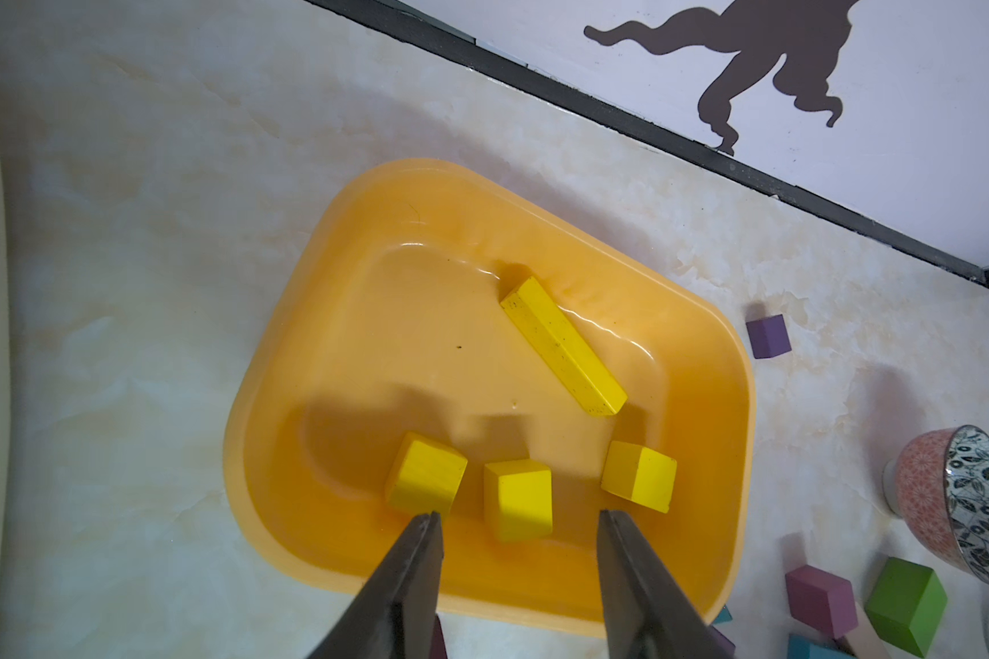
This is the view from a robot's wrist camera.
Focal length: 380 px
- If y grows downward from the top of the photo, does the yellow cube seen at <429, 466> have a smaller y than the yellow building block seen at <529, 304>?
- no
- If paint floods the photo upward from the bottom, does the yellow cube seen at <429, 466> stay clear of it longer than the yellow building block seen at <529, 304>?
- no
